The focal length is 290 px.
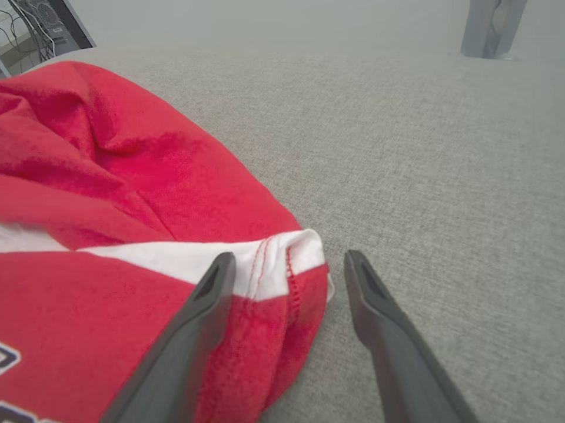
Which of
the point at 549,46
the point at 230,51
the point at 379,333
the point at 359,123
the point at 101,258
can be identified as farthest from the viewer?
the point at 549,46

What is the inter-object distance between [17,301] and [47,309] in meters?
0.013

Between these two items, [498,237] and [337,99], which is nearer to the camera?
[498,237]

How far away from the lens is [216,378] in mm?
86

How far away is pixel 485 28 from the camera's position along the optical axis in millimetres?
439

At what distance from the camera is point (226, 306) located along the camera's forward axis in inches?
3.43

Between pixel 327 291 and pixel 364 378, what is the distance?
0.030 metres

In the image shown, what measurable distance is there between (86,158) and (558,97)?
276 millimetres

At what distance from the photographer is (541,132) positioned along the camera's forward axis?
0.486 ft

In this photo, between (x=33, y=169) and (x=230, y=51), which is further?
(x=230, y=51)

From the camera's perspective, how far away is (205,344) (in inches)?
2.91

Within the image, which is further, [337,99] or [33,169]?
[337,99]

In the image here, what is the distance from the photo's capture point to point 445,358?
8.9cm

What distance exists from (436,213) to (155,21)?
0.842 meters

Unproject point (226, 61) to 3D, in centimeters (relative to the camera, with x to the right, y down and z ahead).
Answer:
(-5.6, -14.9, 29.9)

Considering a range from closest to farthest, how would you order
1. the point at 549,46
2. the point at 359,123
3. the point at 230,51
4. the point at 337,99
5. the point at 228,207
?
the point at 228,207 < the point at 359,123 < the point at 337,99 < the point at 230,51 < the point at 549,46

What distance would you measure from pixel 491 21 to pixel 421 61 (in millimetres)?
330

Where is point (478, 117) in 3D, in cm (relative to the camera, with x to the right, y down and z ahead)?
(11.1, -5.4, 16.6)

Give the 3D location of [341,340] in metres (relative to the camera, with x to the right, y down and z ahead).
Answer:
(0.021, 0.046, 0.099)

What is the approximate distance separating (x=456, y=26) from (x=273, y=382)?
1.849ft

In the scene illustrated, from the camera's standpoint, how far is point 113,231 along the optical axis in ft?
0.405

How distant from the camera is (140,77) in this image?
311 mm

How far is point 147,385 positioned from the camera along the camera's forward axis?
0.184 ft
